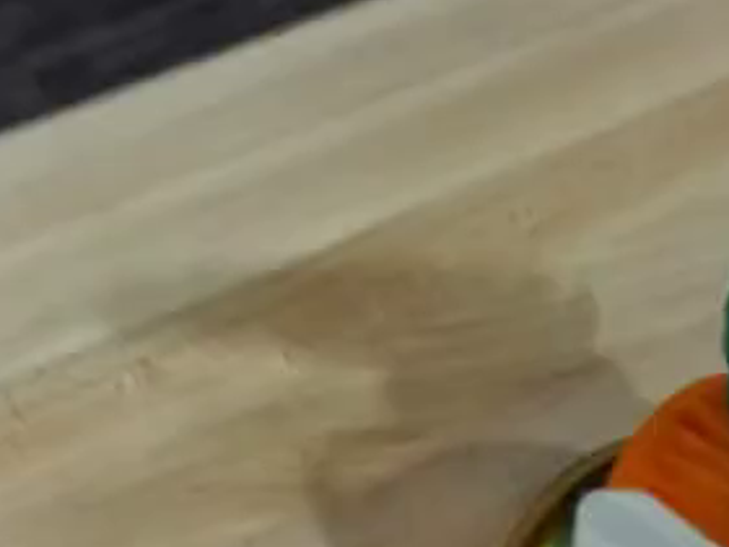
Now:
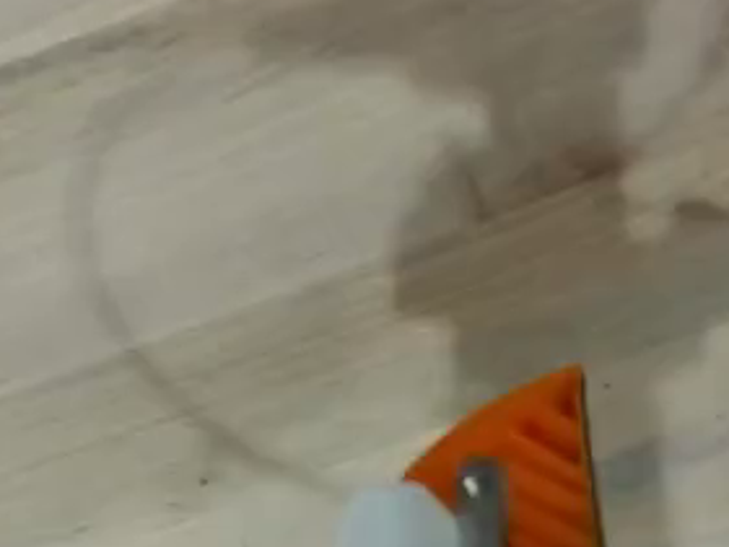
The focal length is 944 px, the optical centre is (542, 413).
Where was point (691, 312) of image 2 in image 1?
out of view
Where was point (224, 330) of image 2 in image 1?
out of view
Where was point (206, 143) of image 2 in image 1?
out of view
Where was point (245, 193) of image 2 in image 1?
out of view
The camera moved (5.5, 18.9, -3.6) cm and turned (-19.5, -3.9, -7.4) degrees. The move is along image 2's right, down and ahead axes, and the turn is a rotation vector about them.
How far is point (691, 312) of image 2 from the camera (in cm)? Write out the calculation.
Same point in image 1: out of view, so can't triangulate
Depth by eye ≈ 46.9 cm
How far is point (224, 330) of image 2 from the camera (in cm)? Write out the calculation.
Same point in image 1: out of view, so can't triangulate
Depth by eye ≈ 44.9 cm
